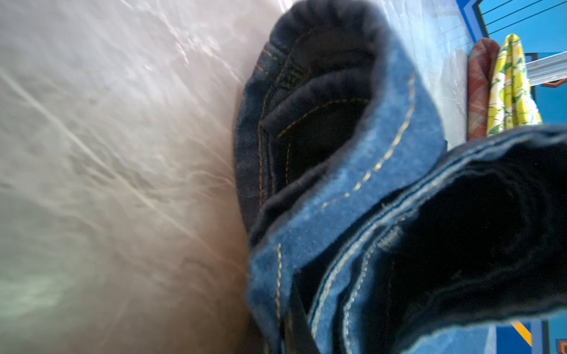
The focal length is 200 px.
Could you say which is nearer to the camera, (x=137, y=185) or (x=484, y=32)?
(x=137, y=185)

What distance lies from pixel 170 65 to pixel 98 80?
23mm

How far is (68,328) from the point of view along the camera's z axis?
2.32 inches

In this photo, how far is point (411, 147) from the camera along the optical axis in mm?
56

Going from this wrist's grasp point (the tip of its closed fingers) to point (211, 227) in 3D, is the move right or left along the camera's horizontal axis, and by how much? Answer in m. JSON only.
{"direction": "left", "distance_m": 0.027}

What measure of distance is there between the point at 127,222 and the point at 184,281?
0.030 meters

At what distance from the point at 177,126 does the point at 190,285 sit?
5.9 cm

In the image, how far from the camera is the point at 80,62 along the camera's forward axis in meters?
0.062

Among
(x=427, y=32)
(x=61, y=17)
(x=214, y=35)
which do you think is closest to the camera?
(x=61, y=17)

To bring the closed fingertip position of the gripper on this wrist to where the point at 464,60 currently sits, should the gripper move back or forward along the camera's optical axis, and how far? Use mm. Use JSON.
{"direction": "forward", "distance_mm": 271}

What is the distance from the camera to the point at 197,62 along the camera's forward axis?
0.273 ft

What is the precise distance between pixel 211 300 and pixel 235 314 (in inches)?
0.56

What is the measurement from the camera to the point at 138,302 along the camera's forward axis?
0.227 ft

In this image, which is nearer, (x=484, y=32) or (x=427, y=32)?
(x=427, y=32)

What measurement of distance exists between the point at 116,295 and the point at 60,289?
0.047 feet

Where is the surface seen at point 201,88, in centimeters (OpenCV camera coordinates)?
(-3.2, -3.4, 8.4)

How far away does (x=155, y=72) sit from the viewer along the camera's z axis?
74 millimetres

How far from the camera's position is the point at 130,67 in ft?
0.229

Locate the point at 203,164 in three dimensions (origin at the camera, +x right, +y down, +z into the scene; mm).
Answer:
(-31, -3, 84)

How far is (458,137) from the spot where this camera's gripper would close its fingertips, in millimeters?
392

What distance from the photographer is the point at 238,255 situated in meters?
0.091

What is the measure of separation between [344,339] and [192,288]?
0.238ft

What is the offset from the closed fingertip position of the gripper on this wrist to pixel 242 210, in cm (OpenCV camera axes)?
(-1.5, -3.5, -0.3)

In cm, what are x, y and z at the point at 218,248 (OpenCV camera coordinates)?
(-2.5, 3.0, 8.6)

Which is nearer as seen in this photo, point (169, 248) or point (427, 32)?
point (169, 248)

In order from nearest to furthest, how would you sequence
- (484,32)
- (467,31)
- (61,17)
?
(61,17), (467,31), (484,32)

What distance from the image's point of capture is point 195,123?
0.082 meters
